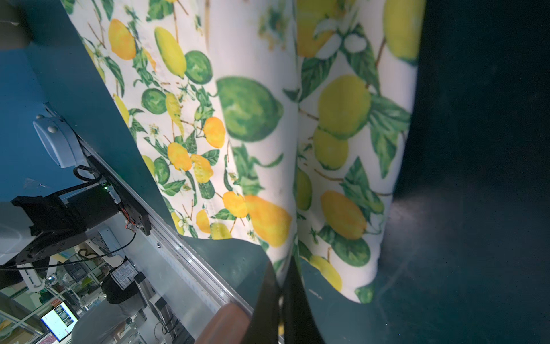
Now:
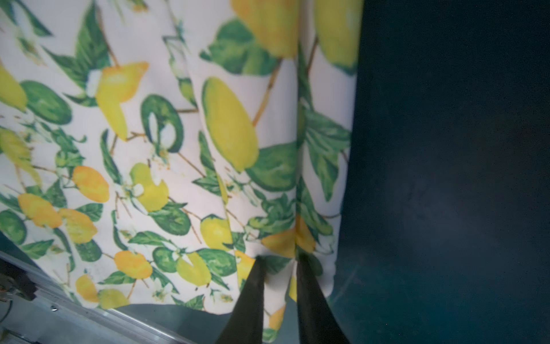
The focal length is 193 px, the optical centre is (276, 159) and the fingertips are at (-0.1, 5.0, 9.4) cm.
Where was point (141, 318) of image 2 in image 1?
[215, 272]
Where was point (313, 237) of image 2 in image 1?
[364, 217]
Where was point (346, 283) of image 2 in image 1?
[397, 273]
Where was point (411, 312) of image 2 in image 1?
[471, 326]
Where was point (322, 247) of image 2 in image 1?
[372, 226]
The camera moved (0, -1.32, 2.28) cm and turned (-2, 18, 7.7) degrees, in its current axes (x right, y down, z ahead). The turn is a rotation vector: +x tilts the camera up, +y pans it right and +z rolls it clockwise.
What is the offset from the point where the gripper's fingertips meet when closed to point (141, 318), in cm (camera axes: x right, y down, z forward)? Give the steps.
In image 1: (215, 272)
Lens distortion: small
With the camera's turn undone = (215, 272) rotated by (2, -18, -7.7) degrees = (160, 292)
Shift in y = 292 - 318 = -26 px
Pixels from centre = 292 - 159 = 133 px
Depth = (focal length * move down - pixels from centre * move ahead) / shift = (193 * (-1.32) - 133 * 2.28) / (-26) = (-254.76 - 303.24) / (-26) = -558 / (-26) = 21.5 cm
Right of the camera: about -15.0 cm
Down from the camera: about 16.6 cm
Offset = (right, down, depth) - fingertips = (-15.0, 16.6, 21.5) - (-0.1, 5.0, 9.4) = (-14.9, 11.6, 12.1) cm
Between the fingers? no
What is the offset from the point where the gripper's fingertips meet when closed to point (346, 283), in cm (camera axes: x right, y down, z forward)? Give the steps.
In image 1: (397, 273)
Lens distortion: small
With the camera's turn undone = (397, 273) rotated by (2, -18, -7.7) degrees = (334, 239)
Shift in y = 239 - 283 = -44 px
Pixels from centre = 239 - 159 = 80 px
Depth = (focal length * move down - pixels from centre * move ahead) / shift = (193 * (-1.32) - 80 * 2.28) / (-44) = (-254.76 - 182.4) / (-44) = -437.16 / (-44) = 9.9 cm
Right of the camera: about 3.6 cm
Down from the camera: about 6.0 cm
Offset = (right, down, depth) - fingertips = (3.6, 6.0, 9.9) - (-0.1, 5.0, 9.4) = (3.7, 1.0, 0.5) cm
Between the fingers? maybe
